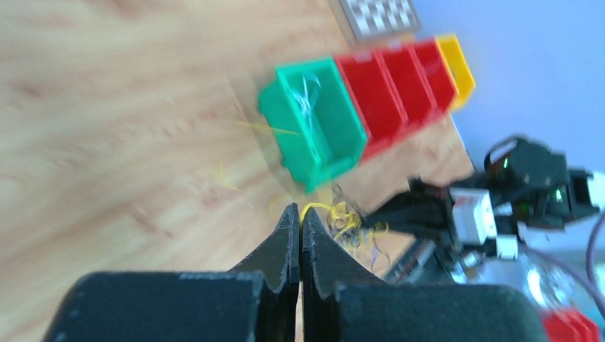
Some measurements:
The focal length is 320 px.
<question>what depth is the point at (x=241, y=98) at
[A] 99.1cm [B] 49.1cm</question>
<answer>B</answer>
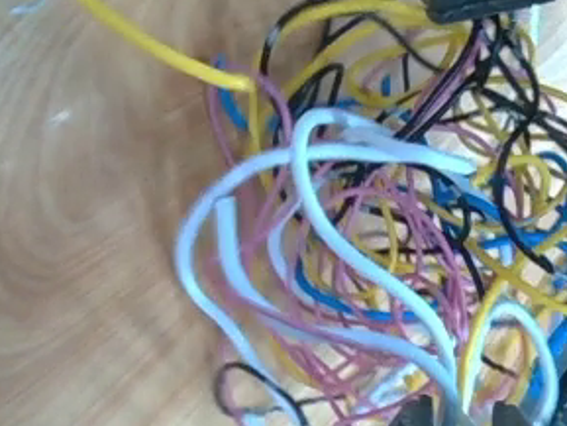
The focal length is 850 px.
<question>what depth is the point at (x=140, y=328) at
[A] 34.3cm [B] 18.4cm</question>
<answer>B</answer>
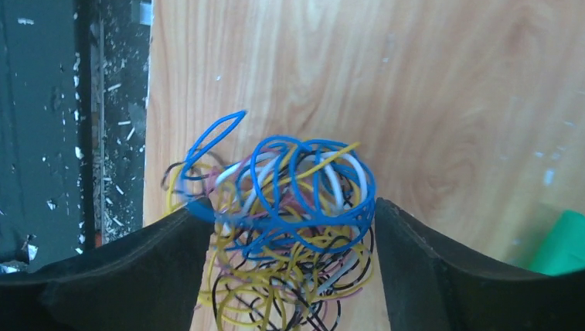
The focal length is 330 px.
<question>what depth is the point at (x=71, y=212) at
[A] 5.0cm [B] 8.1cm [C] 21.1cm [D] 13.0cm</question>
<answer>C</answer>
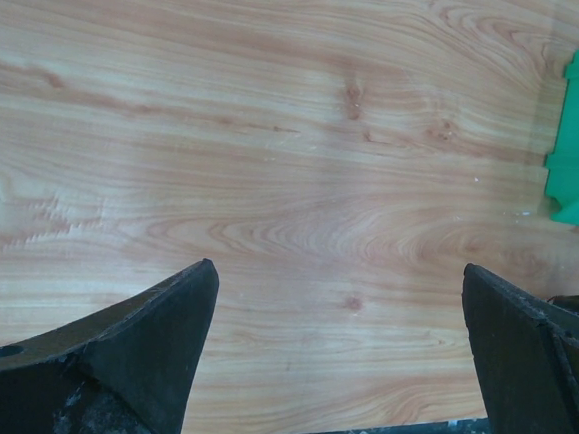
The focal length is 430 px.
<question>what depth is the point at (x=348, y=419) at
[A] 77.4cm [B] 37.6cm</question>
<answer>B</answer>
